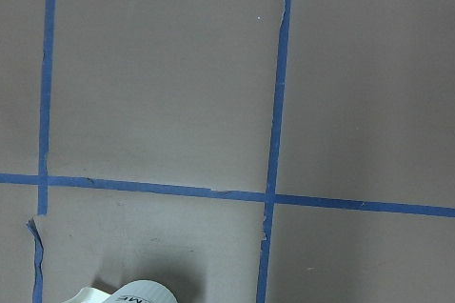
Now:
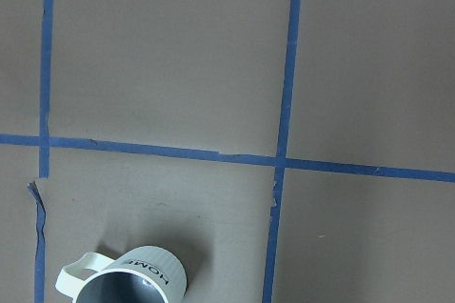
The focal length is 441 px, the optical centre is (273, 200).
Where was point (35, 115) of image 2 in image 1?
[34, 156]
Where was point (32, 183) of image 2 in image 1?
[31, 220]
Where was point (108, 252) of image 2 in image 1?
[103, 287]
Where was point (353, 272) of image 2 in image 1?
out of view
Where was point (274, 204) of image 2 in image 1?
[264, 238]
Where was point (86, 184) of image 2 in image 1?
[82, 221]
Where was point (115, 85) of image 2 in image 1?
[112, 126]
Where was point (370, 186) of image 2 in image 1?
[357, 220]
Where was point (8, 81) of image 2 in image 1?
[8, 123]
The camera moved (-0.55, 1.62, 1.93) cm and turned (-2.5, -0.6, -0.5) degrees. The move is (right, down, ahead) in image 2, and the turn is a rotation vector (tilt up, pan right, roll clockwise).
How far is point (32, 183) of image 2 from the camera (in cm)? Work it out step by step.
Match in image 1: (31, 220)
Lens distortion: small
Without the rotation = (31, 220) rotated by (2.5, 0.6, 0.5) degrees = (37, 199)
Shift in y = 199 - 183 = 16 px
Pixels from centre = 199 - 200 = -1 px
Depth = (focal length · move down - pixels from centre · move ahead) / shift = (441 · 1.62 - (-1) · 1.93) / 16 = (714.42 - (-1.93)) / 16 = 716.35 / 16 = 44.8 cm
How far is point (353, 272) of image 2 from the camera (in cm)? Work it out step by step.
Match in image 1: out of view, so can't triangulate
Estimated depth ≈ 47.4 cm
